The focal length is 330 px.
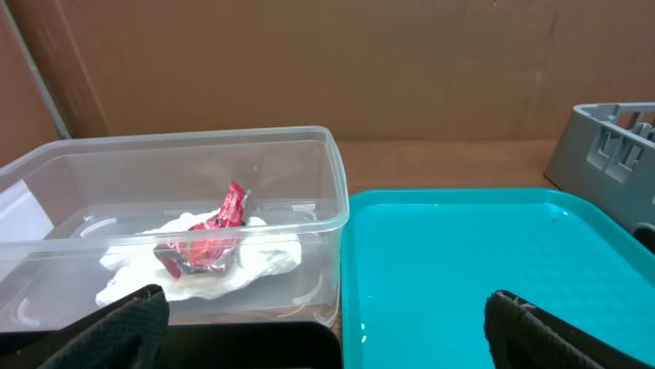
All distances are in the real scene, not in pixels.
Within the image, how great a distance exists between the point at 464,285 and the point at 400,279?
2.30 inches

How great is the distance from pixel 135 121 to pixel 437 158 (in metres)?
0.572

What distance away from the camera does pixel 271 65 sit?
0.566 meters

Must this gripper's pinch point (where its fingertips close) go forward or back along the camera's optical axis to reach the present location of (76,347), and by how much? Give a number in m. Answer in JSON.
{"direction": "back", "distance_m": 0.034}

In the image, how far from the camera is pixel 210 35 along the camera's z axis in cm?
54.8

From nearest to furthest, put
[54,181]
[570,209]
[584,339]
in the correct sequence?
[584,339]
[54,181]
[570,209]

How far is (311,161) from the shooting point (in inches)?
15.45

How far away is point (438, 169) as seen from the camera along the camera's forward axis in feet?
1.690

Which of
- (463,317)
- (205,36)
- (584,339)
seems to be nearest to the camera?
(584,339)

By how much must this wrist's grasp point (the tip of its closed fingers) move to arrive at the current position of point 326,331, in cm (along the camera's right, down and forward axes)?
(0.0, 6.3, 12.6)

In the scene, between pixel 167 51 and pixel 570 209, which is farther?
pixel 167 51

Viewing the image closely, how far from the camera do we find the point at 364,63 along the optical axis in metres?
0.552

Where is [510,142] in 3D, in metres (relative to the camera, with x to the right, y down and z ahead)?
(0.326, -0.077, 0.595)

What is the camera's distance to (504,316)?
8.7 cm

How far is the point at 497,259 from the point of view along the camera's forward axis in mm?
338

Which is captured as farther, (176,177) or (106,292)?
(176,177)

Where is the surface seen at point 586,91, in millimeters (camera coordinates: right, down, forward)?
(439, -160, 559)

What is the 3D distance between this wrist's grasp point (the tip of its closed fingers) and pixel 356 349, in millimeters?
186

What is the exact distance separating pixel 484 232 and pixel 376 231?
0.123 meters

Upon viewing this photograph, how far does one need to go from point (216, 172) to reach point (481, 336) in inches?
12.67

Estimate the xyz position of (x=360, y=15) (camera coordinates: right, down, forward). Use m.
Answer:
(0.049, -0.264, 0.515)

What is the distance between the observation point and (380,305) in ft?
0.963

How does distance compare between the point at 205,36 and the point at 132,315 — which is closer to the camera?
the point at 132,315

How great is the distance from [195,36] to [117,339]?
0.582 metres

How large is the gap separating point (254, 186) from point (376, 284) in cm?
19.2

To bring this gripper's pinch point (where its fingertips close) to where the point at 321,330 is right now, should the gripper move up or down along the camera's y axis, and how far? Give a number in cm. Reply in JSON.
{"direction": "down", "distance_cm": 6.4}

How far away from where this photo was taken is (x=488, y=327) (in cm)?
9.5
